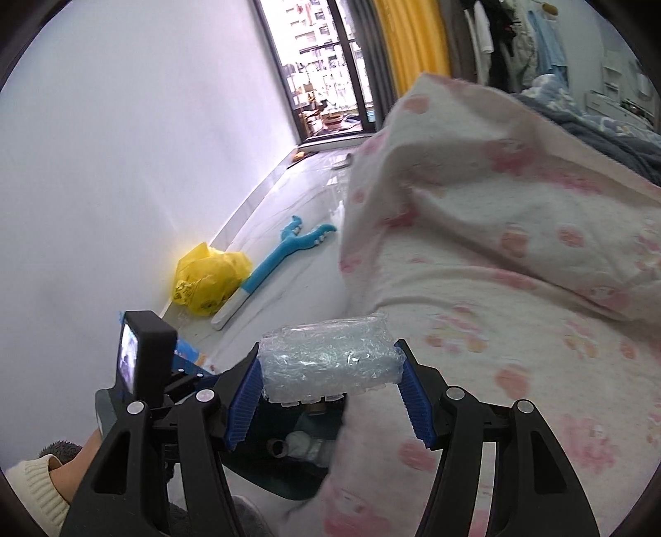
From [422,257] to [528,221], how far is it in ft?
0.404

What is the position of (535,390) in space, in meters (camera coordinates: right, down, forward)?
(0.153, 0.083, 0.128)

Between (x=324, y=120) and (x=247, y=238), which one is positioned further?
(x=324, y=120)

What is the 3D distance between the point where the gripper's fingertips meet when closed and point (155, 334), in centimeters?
11.9

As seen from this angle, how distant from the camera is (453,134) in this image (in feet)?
0.681

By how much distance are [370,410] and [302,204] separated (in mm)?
1306

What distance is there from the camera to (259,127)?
4.868 feet

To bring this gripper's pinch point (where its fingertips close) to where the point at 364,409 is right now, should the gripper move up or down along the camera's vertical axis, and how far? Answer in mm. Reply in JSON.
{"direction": "down", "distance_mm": 67}

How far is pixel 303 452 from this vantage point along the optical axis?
476 millimetres

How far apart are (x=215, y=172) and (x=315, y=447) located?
4.172ft

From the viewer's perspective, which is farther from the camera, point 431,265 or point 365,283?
point 365,283

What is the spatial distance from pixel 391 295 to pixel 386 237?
4.13 inches

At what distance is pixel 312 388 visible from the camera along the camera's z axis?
0.340 ft

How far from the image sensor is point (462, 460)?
4.3 cm

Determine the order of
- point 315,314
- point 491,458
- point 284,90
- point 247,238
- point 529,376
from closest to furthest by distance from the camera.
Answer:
1. point 491,458
2. point 529,376
3. point 315,314
4. point 247,238
5. point 284,90

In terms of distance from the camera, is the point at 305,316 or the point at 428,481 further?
the point at 305,316

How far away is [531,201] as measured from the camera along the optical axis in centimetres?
18.4

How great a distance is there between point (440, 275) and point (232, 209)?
51.39 inches

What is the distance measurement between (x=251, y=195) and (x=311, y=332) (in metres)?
1.511

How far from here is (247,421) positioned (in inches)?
3.01

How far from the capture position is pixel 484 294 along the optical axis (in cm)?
20.0

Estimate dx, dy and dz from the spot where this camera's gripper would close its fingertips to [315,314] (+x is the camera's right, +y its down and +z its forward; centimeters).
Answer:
(-5.1, 8.0, 68.9)

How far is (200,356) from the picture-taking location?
68.9 cm

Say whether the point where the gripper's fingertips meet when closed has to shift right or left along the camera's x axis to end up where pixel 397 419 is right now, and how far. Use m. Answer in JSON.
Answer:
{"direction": "right", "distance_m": 0.047}

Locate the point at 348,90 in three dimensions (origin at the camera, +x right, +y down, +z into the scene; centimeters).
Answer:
(20.5, -217.4, 234.0)

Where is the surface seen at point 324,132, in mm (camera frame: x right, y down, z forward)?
(-59, -1499, 2309)

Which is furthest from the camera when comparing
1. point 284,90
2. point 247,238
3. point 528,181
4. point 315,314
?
point 284,90
